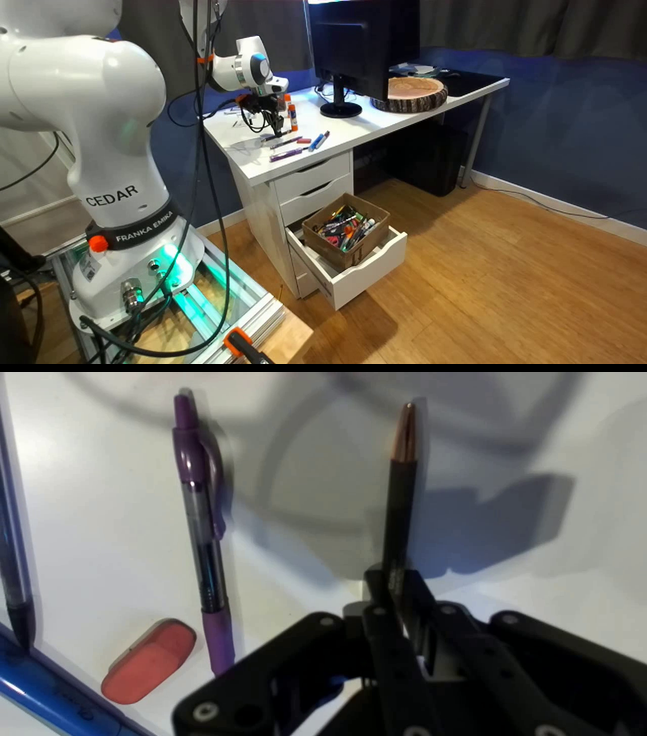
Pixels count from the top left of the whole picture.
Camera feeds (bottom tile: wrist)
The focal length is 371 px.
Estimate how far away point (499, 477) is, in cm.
15.9
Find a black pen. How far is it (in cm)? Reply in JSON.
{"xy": [400, 509], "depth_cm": 15.4}
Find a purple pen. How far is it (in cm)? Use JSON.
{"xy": [204, 544], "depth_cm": 15.9}
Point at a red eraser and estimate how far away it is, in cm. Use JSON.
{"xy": [149, 660], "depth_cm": 18.6}
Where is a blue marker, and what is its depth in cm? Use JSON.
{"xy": [56, 691], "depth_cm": 19.3}
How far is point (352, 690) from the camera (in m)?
0.21
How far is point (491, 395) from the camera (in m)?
0.14
